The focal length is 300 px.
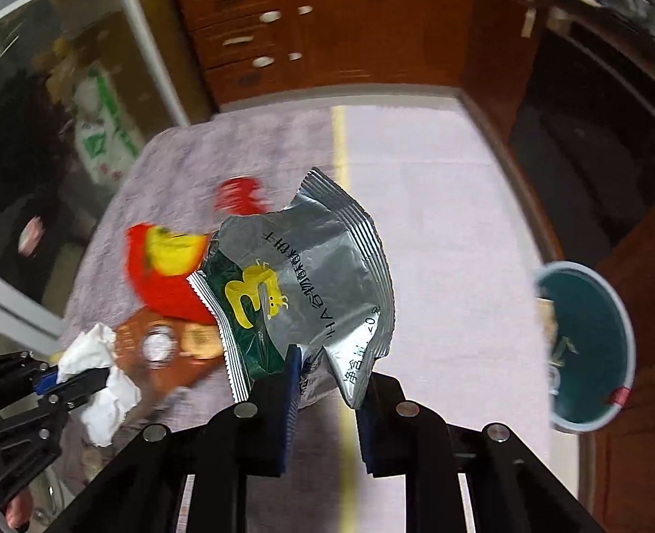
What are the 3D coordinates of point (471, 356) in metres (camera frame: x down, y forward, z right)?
(0.080, 0.240, 0.131)

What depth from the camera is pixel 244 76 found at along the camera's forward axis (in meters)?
1.181

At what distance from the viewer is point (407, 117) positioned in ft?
1.378

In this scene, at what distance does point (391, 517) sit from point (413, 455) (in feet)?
0.644

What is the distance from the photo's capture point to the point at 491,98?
971mm

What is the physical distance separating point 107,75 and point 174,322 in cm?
99.6

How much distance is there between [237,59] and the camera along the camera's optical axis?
1092 mm

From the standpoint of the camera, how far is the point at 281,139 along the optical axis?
412mm

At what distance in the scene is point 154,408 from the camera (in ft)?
0.775

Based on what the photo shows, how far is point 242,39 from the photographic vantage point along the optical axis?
1.006 meters

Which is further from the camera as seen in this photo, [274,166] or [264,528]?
[274,166]

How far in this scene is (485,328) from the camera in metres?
0.251

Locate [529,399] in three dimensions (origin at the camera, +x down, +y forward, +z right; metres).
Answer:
(0.120, 0.211, 0.188)

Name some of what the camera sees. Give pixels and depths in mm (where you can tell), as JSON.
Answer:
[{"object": "blue bin", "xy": [623, 316]}, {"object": "cloth-covered table", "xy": [428, 199], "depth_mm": 333}, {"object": "silver-green wrapper", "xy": [311, 277]}]

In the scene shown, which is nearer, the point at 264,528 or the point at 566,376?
the point at 264,528

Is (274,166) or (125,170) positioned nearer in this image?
(274,166)

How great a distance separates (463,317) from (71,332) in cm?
47.5

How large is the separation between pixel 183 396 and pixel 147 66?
1134mm
